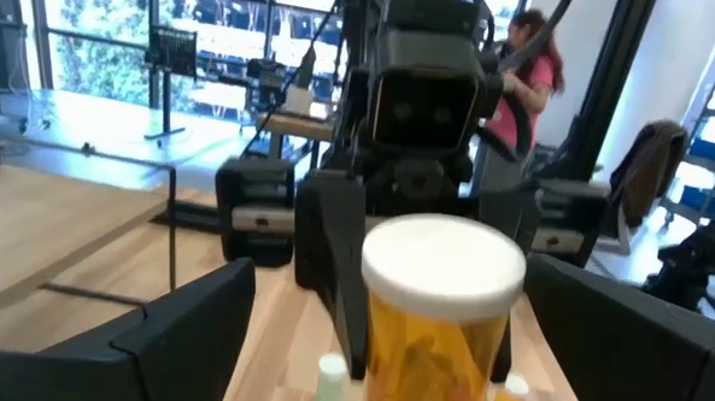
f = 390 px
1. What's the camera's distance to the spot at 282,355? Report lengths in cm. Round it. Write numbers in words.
Forty-three centimetres.
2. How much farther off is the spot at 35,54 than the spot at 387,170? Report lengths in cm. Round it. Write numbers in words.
Three hundred eighty-three centimetres.
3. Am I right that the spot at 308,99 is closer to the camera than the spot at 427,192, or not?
Nope.
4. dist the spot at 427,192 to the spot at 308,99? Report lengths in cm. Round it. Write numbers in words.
Two hundred nine centimetres.
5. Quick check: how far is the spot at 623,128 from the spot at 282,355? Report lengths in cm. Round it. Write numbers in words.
Four hundred thirty-nine centimetres.
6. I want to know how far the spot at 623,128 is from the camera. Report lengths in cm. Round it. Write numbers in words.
Three hundred eighty centimetres.
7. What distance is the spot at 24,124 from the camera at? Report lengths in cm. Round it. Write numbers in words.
Three hundred thirty-six centimetres.
